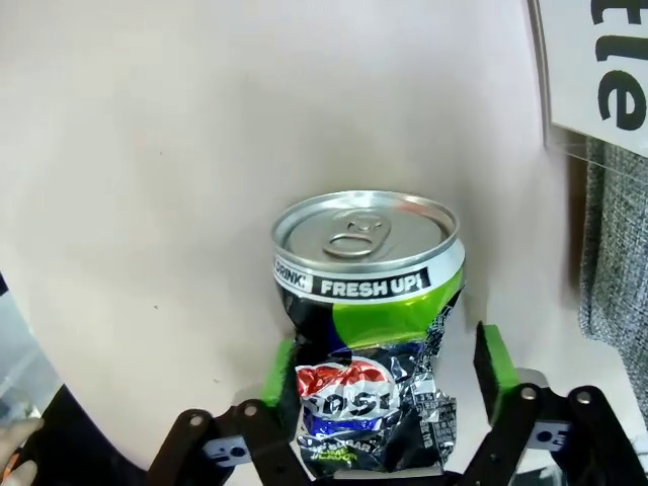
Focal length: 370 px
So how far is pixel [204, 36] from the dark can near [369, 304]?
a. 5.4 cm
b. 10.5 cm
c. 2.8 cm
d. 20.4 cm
b
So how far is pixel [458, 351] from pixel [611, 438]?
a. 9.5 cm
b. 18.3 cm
a
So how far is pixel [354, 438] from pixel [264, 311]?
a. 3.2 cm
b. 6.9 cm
b
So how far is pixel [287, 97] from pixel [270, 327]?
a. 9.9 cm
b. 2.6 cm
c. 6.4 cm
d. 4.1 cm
a
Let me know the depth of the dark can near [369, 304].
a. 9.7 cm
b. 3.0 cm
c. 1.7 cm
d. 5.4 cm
a
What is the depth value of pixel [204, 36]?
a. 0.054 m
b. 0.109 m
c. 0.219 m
b
